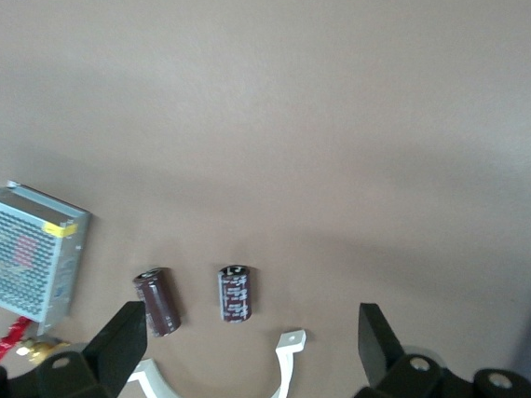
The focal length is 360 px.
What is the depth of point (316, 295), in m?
0.35
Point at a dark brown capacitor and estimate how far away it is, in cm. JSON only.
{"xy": [153, 288], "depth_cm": 35.6}
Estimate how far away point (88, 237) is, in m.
0.38
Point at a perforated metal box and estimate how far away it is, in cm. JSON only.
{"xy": [28, 233], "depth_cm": 34.8}
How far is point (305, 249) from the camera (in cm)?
34.4
